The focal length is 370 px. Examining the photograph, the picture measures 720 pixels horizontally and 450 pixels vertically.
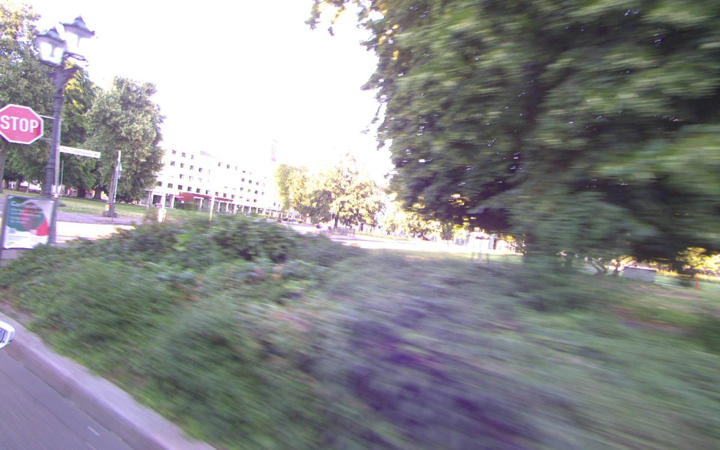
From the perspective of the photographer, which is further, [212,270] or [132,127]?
[132,127]

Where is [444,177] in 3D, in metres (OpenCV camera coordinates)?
(1.68, -1.12, 7.47)

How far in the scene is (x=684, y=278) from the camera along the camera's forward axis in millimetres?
4230

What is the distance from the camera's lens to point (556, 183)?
4.71 m

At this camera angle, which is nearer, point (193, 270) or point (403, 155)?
point (193, 270)

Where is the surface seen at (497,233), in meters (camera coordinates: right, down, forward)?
(4.42, -0.06, 12.04)

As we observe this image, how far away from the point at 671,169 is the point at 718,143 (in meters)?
0.43

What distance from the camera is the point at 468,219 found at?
11580 mm

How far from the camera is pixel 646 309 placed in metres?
8.65

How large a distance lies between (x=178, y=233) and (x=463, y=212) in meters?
7.81

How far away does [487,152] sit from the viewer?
5.13 meters

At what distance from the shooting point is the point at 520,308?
3489 millimetres

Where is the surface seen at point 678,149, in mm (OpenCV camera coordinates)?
(2930, -765, 3417)

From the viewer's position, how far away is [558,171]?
15.7ft

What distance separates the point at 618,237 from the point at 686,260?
86 centimetres

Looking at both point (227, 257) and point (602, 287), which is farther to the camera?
point (227, 257)

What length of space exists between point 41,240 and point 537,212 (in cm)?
771

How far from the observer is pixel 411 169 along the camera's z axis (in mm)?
10287

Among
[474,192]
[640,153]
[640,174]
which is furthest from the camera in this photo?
[474,192]

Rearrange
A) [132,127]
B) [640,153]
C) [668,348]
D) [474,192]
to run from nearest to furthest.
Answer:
[668,348] < [640,153] < [474,192] < [132,127]

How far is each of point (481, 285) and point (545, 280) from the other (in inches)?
36.3

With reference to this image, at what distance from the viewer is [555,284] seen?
378 centimetres

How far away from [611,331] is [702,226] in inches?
72.8
